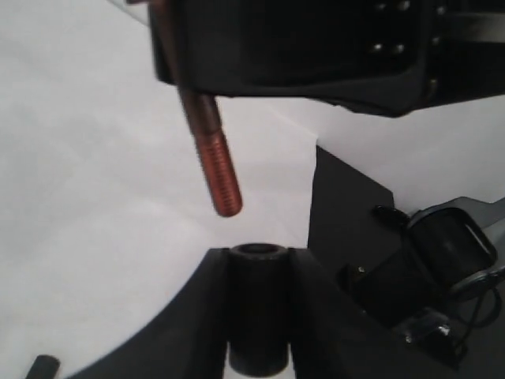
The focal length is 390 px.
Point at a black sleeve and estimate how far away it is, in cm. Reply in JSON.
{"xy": [257, 315], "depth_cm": 10.3}
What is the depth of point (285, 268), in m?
0.106
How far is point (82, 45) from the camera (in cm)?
57.8
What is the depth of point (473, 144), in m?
0.663
